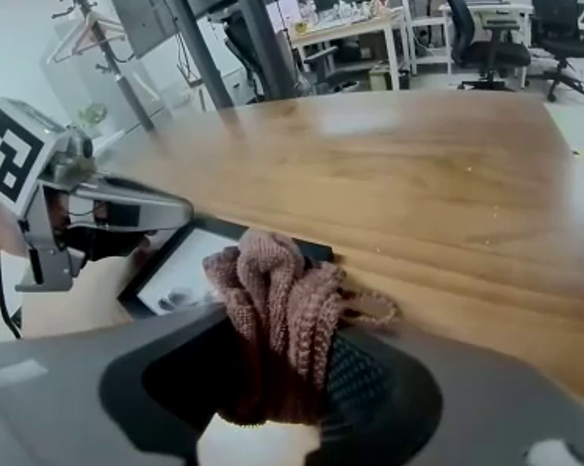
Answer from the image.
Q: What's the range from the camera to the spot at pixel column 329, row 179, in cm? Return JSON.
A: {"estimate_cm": 23}
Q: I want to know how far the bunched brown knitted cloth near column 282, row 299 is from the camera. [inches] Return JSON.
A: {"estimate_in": 4}
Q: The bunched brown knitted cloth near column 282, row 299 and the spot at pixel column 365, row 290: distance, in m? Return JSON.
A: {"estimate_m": 0.08}
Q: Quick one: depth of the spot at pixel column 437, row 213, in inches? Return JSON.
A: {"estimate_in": 6}
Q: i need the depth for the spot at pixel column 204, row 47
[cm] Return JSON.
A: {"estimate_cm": 45}
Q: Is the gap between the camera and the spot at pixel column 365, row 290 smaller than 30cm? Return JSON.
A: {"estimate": true}
